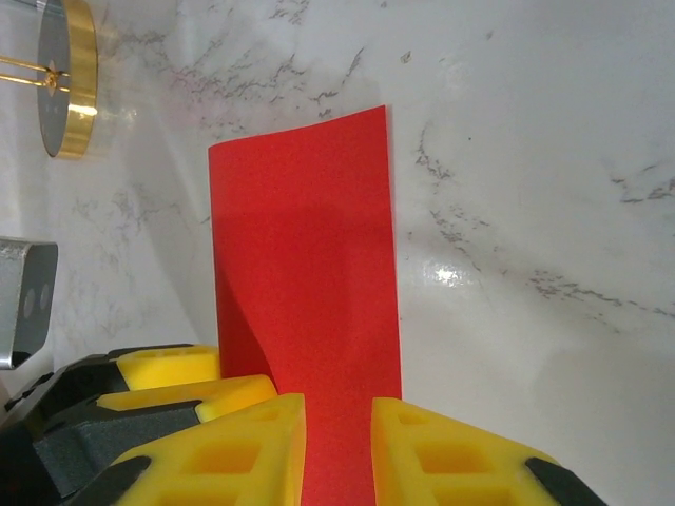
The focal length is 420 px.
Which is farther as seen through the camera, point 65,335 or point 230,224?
point 65,335

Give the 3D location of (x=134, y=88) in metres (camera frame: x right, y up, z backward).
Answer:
(-0.150, 0.124, -0.304)

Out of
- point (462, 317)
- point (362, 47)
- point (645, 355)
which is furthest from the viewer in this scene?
point (362, 47)

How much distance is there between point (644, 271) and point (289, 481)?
0.086m

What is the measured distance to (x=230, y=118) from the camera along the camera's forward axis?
21.0 cm

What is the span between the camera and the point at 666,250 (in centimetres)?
8.7

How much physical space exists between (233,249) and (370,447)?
10.0 centimetres

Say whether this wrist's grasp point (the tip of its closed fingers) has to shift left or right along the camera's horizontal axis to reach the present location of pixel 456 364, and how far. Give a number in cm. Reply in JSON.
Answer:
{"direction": "right", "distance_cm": 3.5}

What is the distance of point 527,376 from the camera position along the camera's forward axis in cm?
10.9

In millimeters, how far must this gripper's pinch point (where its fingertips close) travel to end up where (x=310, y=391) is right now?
75

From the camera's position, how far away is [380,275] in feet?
0.464

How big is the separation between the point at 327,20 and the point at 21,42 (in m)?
0.670

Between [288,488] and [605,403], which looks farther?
[605,403]

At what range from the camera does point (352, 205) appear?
148mm

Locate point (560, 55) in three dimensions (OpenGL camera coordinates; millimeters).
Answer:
(55, 49, -100)

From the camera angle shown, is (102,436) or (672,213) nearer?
(672,213)

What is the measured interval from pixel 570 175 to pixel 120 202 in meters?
0.329

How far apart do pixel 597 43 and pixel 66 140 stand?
430mm

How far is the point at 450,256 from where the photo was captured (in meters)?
0.124

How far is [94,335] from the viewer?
40.7 cm

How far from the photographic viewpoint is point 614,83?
0.093 m

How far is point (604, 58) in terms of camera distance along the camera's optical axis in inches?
3.69

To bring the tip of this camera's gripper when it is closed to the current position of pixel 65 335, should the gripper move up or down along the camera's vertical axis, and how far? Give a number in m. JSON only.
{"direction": "down", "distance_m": 0.060}

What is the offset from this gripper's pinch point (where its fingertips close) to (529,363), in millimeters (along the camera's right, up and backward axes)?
(50, 8, -15)

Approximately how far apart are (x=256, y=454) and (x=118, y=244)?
0.322m

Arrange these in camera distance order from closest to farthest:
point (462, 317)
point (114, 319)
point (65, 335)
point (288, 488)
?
point (288, 488), point (462, 317), point (114, 319), point (65, 335)

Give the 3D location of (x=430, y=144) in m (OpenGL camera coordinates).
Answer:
(0.029, 0.034, -0.127)
